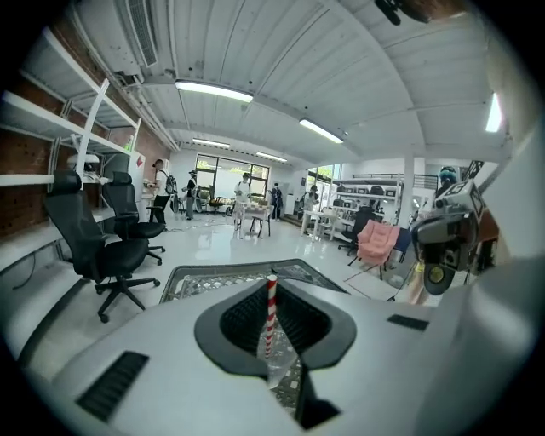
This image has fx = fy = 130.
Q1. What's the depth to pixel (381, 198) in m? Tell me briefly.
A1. Judging by eye, pixel (381, 198) is 2.50 m from the camera.

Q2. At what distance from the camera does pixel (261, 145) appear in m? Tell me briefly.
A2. The distance between the lens and pixel (261, 145) is 3.73 m.

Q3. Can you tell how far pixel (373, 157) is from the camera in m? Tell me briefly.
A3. The image puts pixel (373, 157) at a depth of 3.04 m.

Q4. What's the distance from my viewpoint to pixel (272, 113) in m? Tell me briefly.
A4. Looking through the camera, pixel (272, 113) is about 2.32 m away.

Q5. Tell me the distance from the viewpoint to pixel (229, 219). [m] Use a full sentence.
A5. From where the picture was taken, pixel (229, 219) is about 4.40 m away.

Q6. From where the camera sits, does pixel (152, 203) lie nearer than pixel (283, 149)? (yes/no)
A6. Yes.

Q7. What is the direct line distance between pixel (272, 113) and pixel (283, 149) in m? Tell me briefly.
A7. The straight-line distance between pixel (272, 113) and pixel (283, 149) is 1.83 m.

